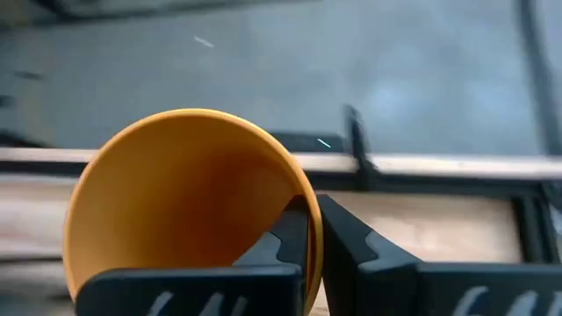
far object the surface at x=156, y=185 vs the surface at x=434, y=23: The surface at x=434, y=23
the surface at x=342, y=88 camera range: 1451 millimetres
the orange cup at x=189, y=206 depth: 141 millimetres
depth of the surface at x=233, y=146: 124 millimetres
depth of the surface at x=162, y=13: 1985 millimetres
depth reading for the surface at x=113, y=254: 110 millimetres
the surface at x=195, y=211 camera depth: 144 millimetres
